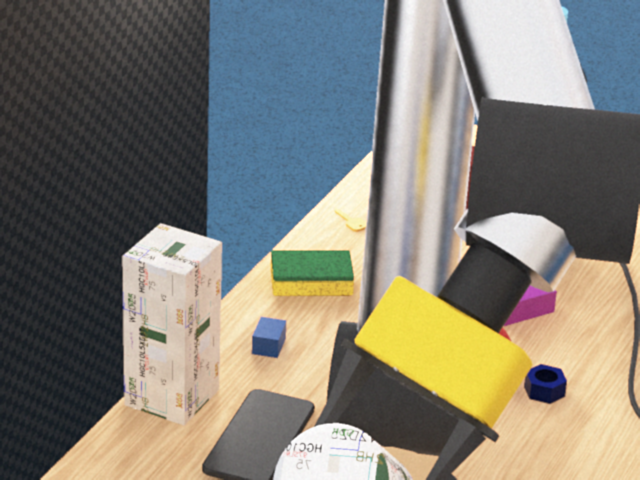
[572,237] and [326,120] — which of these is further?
[326,120]

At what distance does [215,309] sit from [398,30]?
0.439m

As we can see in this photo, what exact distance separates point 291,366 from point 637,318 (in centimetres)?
39.1

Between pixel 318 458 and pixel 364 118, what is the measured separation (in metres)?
2.734

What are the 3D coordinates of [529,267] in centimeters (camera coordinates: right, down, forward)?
(14.7, 1.9, 139.0)

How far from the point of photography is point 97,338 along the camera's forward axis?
262.0 cm

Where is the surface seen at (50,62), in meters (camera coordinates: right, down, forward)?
(-0.316, -0.208, 2.320)

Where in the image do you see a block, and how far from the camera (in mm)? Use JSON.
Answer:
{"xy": [269, 337], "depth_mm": 2070}

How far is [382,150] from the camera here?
5.503 feet

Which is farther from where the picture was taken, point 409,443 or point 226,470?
point 226,470

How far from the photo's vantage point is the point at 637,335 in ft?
6.997

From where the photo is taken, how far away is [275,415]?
1979 mm

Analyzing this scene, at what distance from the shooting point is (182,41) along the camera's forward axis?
103.05 inches

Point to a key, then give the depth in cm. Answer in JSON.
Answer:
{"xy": [352, 222], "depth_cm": 231.8}

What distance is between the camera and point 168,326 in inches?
75.54

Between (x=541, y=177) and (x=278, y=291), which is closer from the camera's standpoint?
(x=541, y=177)

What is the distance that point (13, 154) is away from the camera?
7.541 feet

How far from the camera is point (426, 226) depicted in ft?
5.507

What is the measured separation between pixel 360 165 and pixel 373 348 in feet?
3.444
